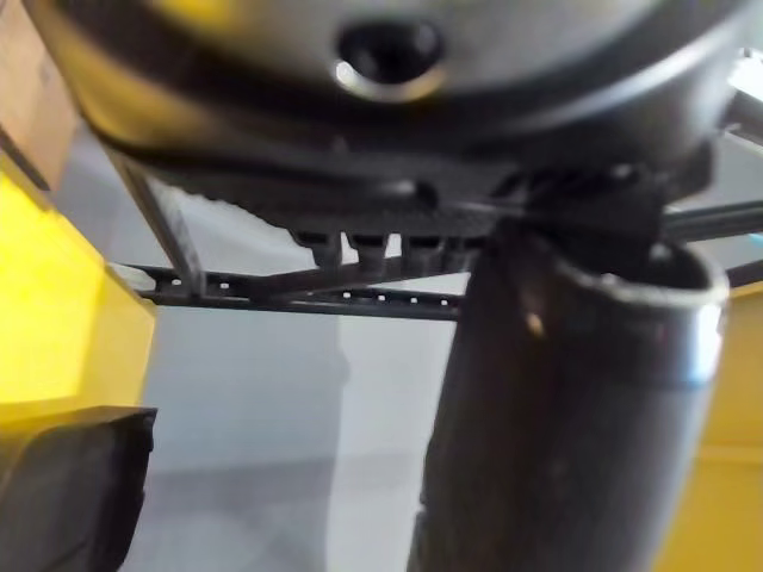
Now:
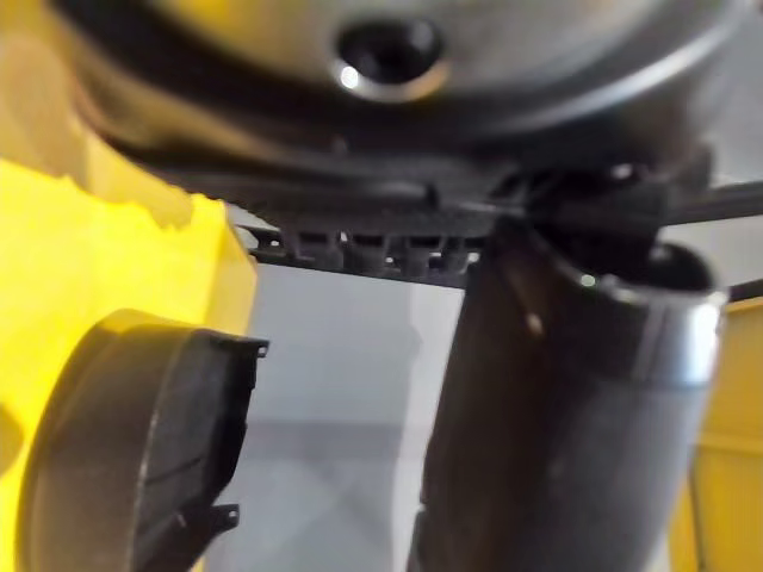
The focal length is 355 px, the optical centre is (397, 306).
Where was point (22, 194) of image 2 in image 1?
out of view
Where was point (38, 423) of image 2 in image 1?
out of view
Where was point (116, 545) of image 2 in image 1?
out of view
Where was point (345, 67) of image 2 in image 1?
moved
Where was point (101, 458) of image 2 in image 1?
out of view
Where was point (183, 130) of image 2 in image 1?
on the gripper
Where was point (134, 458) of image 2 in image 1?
out of view
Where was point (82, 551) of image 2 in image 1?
out of view
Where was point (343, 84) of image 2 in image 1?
moved
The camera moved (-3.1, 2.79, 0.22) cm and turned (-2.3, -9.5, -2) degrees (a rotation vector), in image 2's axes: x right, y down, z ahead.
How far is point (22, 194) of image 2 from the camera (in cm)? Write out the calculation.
Same point in image 1: out of view, so can't triangulate
Estimated depth ≈ 12.0 cm
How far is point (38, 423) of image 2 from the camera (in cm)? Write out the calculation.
Same point in image 1: out of view, so can't triangulate
Estimated depth ≈ 13.6 cm
